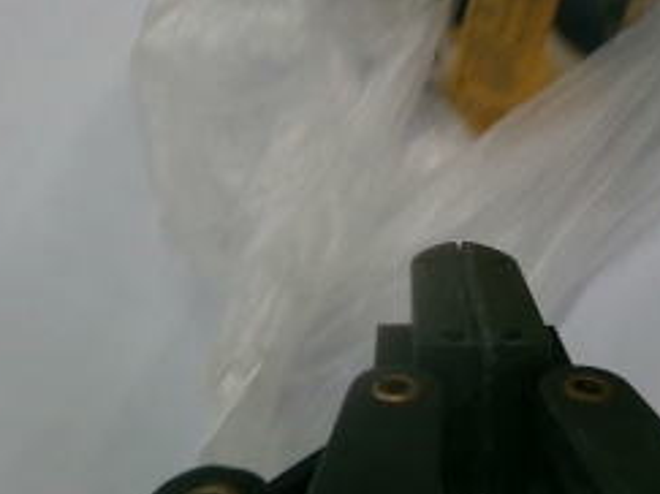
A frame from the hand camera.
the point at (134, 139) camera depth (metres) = 0.213
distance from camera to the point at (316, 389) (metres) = 0.159
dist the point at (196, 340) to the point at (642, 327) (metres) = 0.131
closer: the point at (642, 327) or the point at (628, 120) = point at (642, 327)
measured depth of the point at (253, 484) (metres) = 0.061
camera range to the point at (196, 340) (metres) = 0.173
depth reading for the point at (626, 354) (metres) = 0.163
